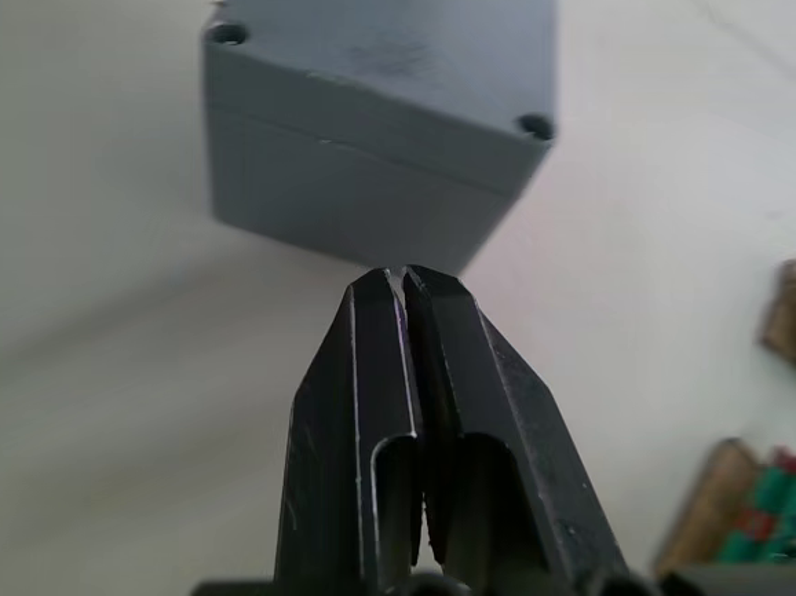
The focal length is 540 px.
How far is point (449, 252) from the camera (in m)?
0.13
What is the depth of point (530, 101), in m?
0.11
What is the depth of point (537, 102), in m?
0.11
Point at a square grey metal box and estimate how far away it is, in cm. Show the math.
Pixel: (380, 65)
Opposite edges: (207, 103), (552, 103)
Span in the image = 552 - 207 = 345 px
Actual span ≈ 7.1 cm
Depth = focal length · actual span / span in the image = 540 · 7.1 / 345 = 11.1 cm
